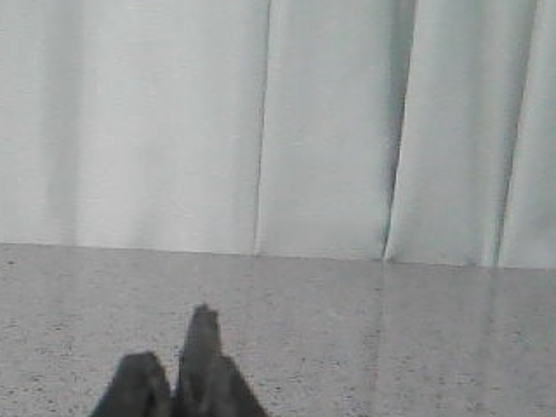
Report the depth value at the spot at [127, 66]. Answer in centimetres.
73.0 centimetres
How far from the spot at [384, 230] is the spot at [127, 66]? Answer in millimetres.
273 millimetres
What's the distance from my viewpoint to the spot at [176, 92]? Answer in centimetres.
73.8 centimetres
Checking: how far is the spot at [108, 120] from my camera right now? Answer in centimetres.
73.9 centimetres
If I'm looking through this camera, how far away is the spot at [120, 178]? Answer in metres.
0.752 metres
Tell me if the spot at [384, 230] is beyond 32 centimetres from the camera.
yes
